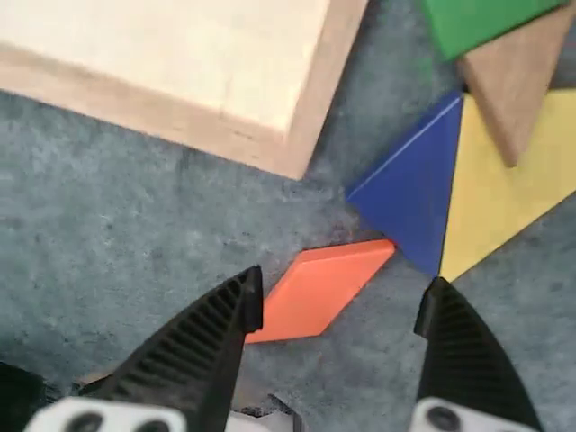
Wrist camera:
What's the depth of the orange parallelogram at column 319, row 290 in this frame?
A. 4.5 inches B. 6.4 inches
B. 6.4 inches
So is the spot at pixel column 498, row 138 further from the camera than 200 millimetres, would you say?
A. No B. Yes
A. No
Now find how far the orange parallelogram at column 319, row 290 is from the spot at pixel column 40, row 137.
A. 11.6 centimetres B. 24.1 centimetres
A. 11.6 centimetres
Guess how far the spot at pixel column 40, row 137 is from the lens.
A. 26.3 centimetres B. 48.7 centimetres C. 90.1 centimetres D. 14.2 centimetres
D. 14.2 centimetres
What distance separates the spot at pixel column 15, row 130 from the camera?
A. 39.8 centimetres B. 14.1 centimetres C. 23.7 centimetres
B. 14.1 centimetres
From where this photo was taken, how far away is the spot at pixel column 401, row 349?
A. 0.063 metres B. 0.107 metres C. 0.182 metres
C. 0.182 metres
